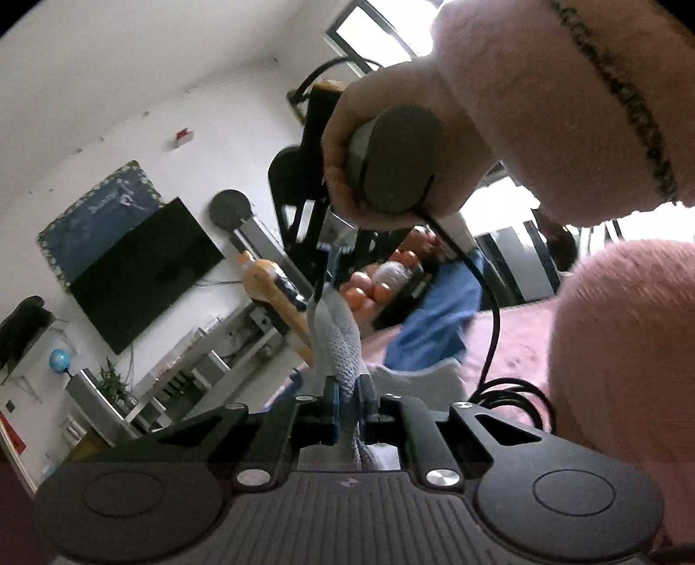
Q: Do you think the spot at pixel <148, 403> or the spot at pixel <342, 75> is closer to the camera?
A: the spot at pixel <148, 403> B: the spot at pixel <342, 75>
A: A: the spot at pixel <148, 403>
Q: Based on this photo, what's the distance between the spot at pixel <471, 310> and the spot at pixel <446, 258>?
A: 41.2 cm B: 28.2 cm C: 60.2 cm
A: B: 28.2 cm
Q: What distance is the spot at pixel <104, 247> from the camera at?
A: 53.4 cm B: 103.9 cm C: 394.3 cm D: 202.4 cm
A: D: 202.4 cm
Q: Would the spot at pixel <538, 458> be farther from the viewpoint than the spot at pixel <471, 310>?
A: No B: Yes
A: A: No
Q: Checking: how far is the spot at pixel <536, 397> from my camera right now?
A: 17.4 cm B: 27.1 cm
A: B: 27.1 cm
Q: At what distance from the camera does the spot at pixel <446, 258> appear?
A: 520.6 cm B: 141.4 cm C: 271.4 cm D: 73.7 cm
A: D: 73.7 cm
